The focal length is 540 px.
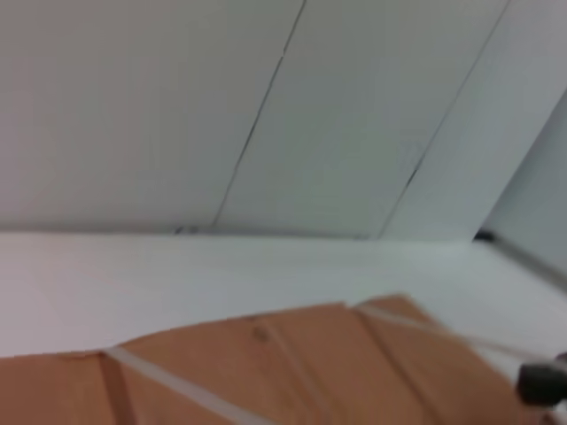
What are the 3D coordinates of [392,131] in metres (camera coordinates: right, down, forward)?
(0.196, -0.142, 0.921)

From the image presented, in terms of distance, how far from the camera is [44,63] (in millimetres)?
564

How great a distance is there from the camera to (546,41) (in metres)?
1.04

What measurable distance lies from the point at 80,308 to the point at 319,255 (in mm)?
437

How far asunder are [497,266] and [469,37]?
52.2 cm

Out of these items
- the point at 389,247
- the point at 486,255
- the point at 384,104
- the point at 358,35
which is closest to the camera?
the point at 358,35

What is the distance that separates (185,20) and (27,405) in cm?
43.2

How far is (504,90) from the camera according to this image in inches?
41.25

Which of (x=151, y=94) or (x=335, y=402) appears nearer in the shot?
(x=335, y=402)

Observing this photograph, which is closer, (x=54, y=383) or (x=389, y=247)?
(x=54, y=383)

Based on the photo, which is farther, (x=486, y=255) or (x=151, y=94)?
(x=486, y=255)

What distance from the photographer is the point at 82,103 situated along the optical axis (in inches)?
23.94

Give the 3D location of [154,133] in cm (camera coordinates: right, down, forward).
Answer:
(-15.4, -10.2, 67.7)

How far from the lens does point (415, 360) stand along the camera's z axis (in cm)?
66.2

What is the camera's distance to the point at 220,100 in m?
0.70

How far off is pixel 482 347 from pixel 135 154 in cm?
55.4

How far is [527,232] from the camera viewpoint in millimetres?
1297

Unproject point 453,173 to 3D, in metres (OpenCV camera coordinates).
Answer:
(0.356, -0.083, 1.101)

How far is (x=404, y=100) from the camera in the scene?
0.89 m

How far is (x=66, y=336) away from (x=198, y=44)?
0.36m

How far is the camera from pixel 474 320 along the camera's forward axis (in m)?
0.86

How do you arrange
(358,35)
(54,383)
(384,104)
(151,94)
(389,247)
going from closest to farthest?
(54,383) → (151,94) → (358,35) → (384,104) → (389,247)

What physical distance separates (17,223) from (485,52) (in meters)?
0.79
